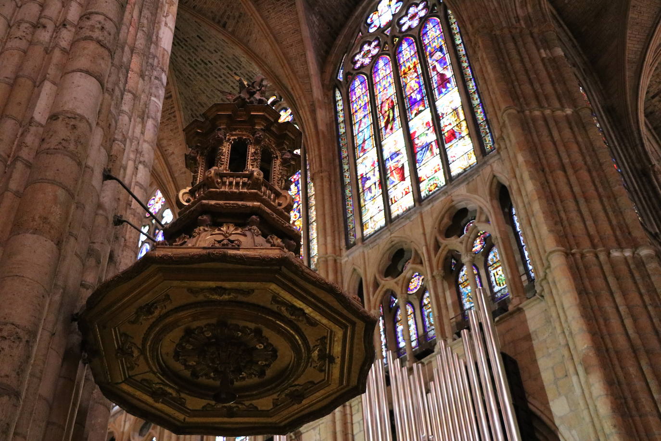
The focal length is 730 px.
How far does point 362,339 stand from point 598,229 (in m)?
5.55

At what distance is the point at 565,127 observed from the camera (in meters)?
11.0

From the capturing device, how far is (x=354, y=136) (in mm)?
15703

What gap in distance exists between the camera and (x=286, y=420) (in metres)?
5.95

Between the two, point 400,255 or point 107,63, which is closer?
point 107,63

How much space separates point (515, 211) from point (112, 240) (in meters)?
6.79

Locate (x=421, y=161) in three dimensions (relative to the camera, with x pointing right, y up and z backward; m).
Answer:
(1.67, 1.09, -13.47)

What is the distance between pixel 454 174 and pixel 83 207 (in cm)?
874

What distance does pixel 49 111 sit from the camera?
464 cm

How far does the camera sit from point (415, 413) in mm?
9711

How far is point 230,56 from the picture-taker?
18.7 meters

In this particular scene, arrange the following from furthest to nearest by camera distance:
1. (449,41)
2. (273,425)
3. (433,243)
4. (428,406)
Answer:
(449,41), (433,243), (428,406), (273,425)

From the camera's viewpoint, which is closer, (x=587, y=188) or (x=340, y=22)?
(x=587, y=188)

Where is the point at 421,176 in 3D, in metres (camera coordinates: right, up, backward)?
(1.65, 0.79, -13.23)

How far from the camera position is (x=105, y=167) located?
211 inches

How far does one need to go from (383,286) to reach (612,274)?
13.7ft

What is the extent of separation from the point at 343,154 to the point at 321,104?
1.56 metres

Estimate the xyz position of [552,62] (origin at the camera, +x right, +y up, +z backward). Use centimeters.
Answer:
(374, 266, -1232)

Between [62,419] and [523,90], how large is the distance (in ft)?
30.7

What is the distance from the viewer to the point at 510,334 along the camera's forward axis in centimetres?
1006

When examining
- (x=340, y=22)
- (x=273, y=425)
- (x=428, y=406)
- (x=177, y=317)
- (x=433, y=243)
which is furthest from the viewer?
(x=340, y=22)

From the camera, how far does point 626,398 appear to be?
26.3 feet

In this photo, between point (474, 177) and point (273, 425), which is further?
point (474, 177)
